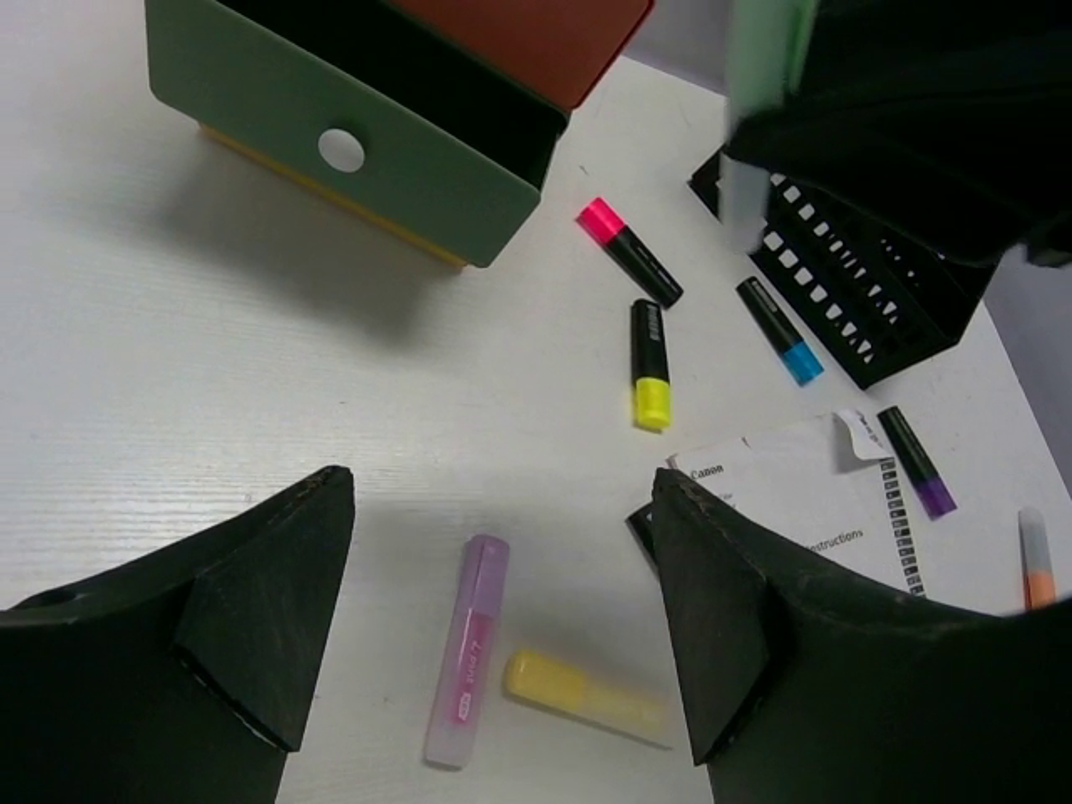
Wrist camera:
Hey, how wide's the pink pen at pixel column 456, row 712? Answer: About 0.9 inches.
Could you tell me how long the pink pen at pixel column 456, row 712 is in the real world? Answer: About 4.6 inches.
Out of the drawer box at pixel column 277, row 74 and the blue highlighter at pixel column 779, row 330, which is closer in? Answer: The drawer box.
